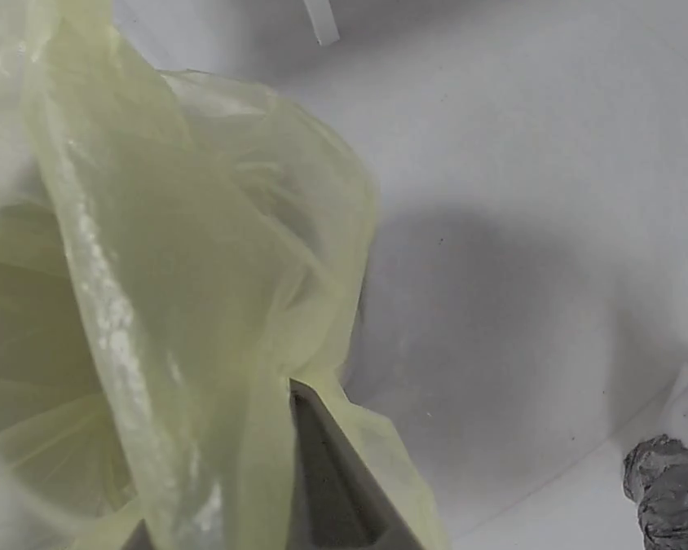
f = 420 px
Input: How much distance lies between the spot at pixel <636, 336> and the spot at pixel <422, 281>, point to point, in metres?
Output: Around 0.20 metres, point to point.
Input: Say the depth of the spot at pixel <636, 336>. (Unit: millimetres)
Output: 351 millimetres or so.
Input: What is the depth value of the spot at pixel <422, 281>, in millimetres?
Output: About 393 millimetres.
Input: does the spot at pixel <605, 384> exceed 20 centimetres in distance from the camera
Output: Yes.
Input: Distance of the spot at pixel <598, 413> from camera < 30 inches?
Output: Yes.
